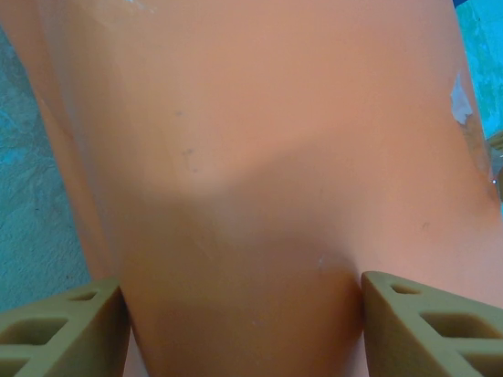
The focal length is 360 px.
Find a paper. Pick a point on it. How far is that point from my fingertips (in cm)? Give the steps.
Where the fingertips would meet: pixel (240, 290), depth ≈ 9.4 cm
Paper: pixel (259, 127), depth ≈ 7.6 cm
Forward = object depth - fingertip depth = 7.6 - 9.4 = -1.8 cm
Right of the fingertips ≈ 0.4 cm
Down from the fingertips ≈ -4.1 cm
Total distance = √(forward² + right² + down²) = √((-1.8)² + 0.4² + (-4.1)²) = 4.5 cm
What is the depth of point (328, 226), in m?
0.084
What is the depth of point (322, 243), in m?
0.083
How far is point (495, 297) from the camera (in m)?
0.141
